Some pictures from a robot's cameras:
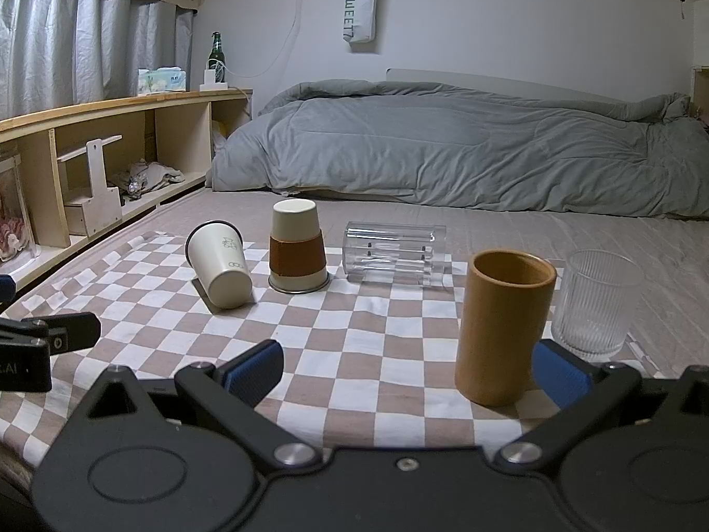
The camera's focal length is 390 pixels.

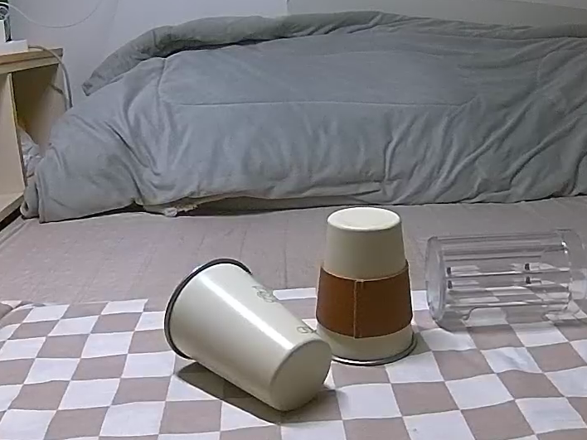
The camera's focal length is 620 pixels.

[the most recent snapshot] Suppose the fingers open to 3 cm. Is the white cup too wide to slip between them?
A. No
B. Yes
B.
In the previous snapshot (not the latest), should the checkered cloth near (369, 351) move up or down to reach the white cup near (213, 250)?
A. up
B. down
A.
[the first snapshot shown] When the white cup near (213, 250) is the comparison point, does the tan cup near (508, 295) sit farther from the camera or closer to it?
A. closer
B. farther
A.
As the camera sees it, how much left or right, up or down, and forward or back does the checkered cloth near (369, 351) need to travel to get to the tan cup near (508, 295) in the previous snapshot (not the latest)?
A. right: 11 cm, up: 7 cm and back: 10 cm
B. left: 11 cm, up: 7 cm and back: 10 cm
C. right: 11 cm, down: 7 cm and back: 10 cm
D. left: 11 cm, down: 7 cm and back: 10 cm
A.
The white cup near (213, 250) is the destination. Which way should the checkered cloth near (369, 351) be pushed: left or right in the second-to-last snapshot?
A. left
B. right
A.
